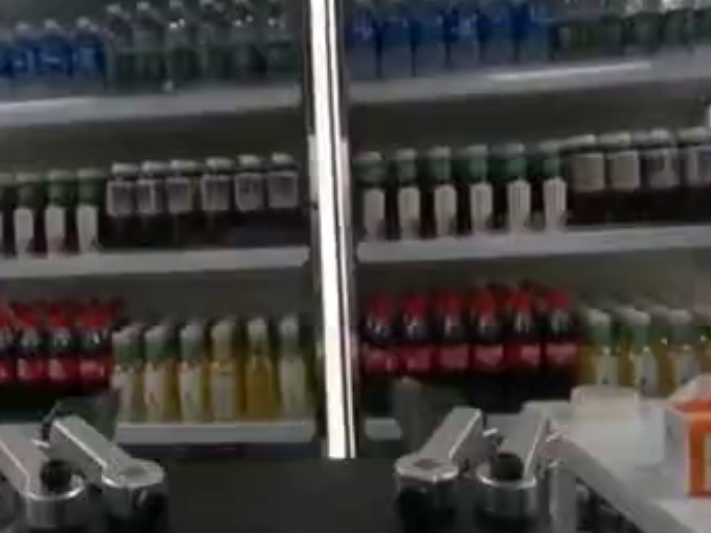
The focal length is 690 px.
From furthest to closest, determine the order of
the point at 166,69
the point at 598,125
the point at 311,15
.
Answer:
the point at 598,125 → the point at 166,69 → the point at 311,15

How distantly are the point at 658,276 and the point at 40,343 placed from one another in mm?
1484

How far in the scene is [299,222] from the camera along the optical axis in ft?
4.903

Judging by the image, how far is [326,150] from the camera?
1302 mm

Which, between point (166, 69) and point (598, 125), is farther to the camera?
point (598, 125)

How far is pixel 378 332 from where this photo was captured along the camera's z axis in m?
1.450

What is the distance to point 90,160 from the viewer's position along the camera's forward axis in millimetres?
1746

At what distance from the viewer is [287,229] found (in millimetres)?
1500

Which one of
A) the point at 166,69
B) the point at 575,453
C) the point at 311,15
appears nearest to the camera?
the point at 575,453

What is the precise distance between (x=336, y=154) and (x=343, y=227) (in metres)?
0.138

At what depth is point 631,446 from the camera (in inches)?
39.96

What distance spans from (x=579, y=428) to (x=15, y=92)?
1338 mm

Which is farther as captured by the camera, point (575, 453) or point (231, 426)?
point (231, 426)

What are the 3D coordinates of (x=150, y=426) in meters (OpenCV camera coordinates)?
(-0.427, 0.332, 1.384)

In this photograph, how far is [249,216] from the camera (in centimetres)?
147.4

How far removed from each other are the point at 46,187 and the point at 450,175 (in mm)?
887

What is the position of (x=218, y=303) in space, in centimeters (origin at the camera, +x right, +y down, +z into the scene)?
(-35.9, 9.7, 176.2)

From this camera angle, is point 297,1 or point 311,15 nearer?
point 311,15

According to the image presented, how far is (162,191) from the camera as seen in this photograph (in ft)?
4.770

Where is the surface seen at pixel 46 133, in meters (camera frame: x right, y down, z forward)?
(-0.747, -0.322, 1.563)

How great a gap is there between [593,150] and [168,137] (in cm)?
97.8

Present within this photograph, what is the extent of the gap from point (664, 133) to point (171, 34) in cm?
107.1

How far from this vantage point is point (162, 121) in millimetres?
1514
